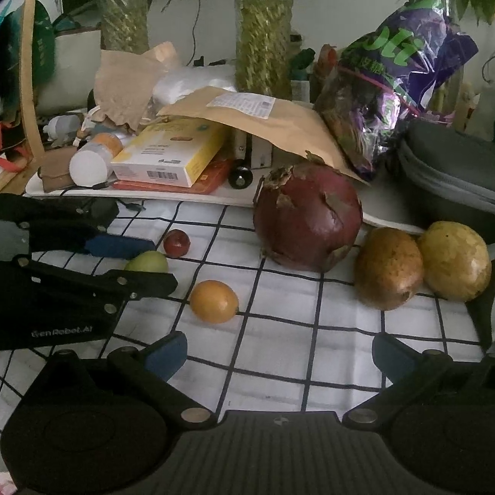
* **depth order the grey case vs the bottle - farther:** The bottle
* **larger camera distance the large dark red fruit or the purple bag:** The purple bag
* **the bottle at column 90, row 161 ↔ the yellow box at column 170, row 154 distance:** 97mm
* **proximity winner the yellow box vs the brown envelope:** The brown envelope
